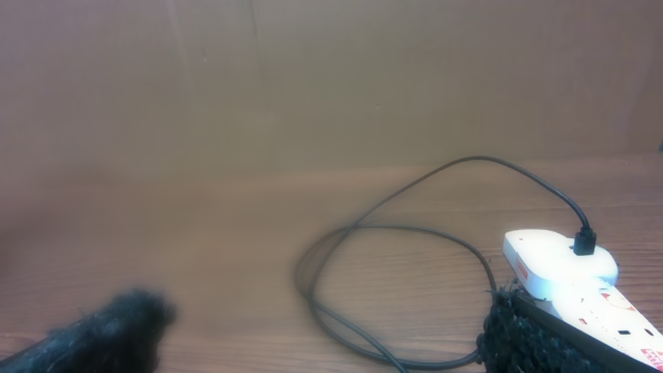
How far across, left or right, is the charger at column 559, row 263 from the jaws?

Right: 19.1 cm

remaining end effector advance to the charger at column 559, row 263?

15.4 cm

